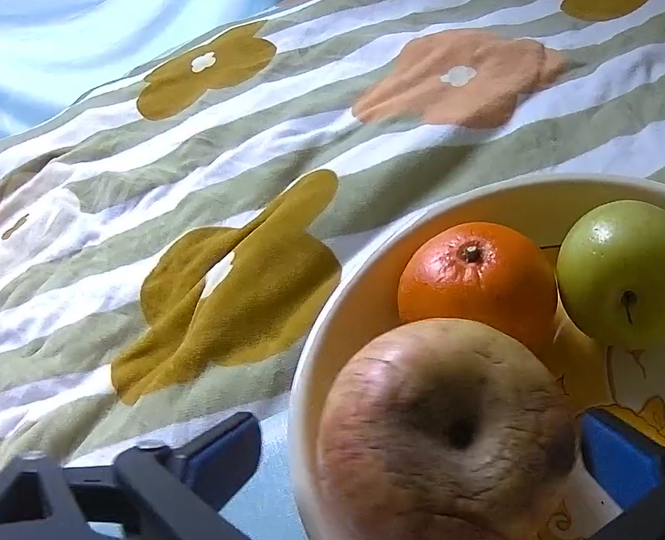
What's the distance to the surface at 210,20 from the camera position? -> Approx. 1286 millimeters.
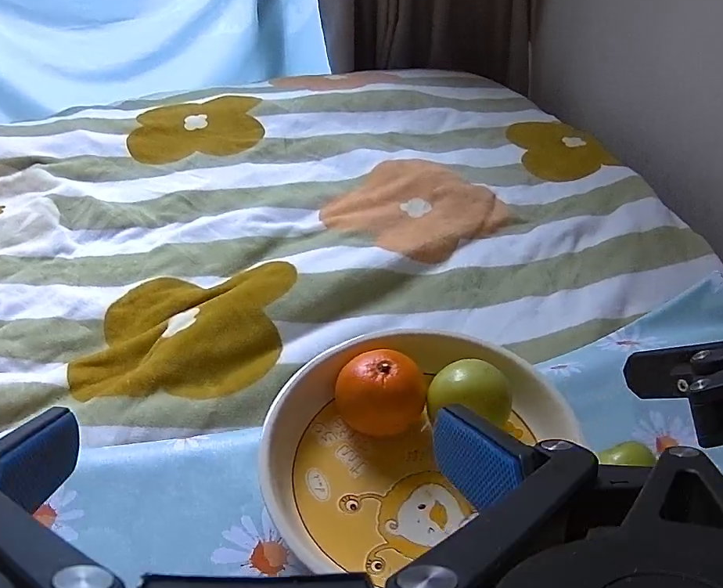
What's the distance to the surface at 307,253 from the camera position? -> Approx. 802 millimeters.
